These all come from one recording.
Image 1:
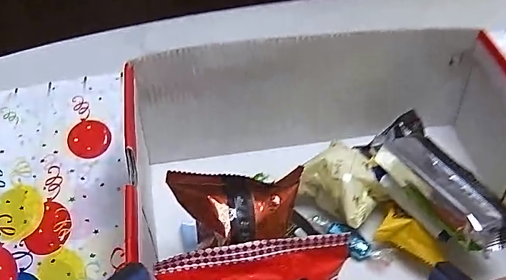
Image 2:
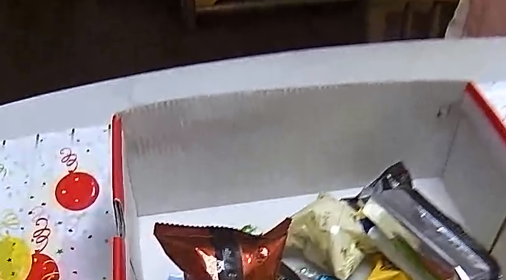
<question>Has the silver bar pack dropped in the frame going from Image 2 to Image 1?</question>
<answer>No.</answer>
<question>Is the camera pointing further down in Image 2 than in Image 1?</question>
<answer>No.</answer>
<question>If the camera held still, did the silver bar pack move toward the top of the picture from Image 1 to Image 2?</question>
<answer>No.</answer>
